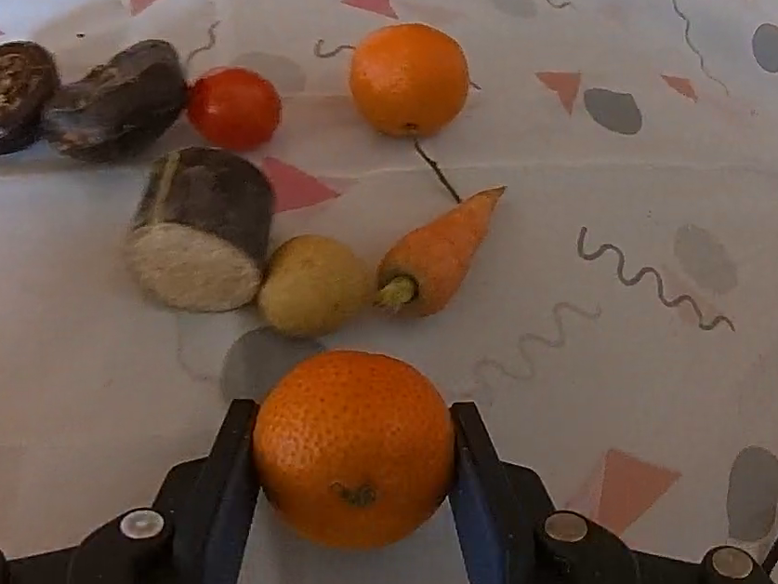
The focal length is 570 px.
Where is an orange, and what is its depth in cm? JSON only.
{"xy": [352, 450], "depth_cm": 9.3}
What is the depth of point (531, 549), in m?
0.072
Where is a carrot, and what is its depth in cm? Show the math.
Location: (438, 251)
Opposite edges: (411, 231), (471, 261)
Size in pixels = √((471 - 411)² + (261 - 231)²) = 67 px
Physical size ≈ 1.9 cm
Distance from the camera = focal length × physical size / size in pixels = 570 × 1.9 / 67 = 16.2 cm
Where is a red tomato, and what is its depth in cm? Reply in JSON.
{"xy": [234, 107], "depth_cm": 16.8}
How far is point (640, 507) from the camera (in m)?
0.130
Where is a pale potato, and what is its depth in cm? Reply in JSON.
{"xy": [314, 286], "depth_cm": 13.8}
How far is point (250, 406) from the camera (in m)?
0.112
